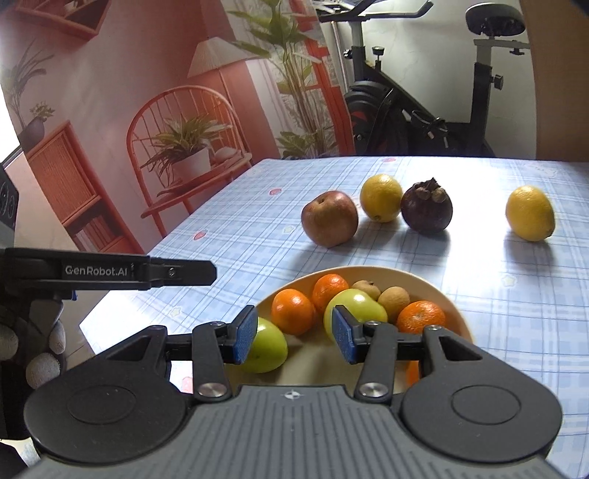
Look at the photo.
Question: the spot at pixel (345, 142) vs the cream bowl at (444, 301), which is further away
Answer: the spot at pixel (345, 142)

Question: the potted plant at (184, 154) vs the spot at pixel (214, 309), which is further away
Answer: the potted plant at (184, 154)

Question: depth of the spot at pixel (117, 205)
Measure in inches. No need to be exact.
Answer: approximately 31 inches

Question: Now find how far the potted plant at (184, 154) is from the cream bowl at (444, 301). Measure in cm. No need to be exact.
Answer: approximately 89 centimeters

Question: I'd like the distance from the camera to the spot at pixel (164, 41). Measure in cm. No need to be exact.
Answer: approximately 67 centimeters

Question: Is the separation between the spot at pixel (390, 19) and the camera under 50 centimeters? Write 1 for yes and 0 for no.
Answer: 0

